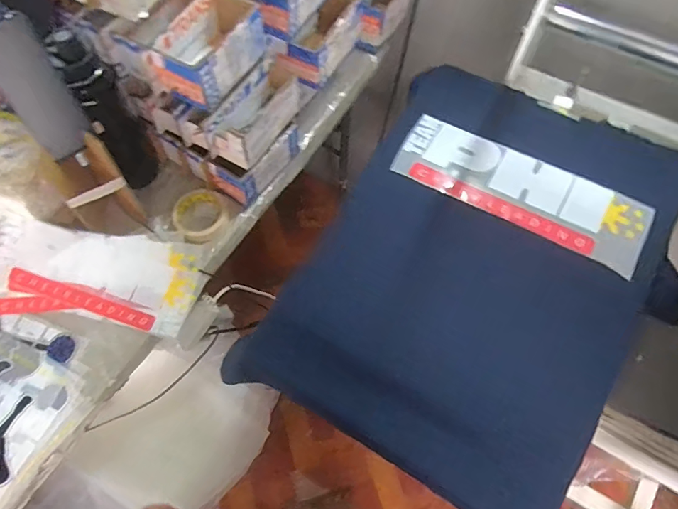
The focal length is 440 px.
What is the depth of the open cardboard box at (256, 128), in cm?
74.0
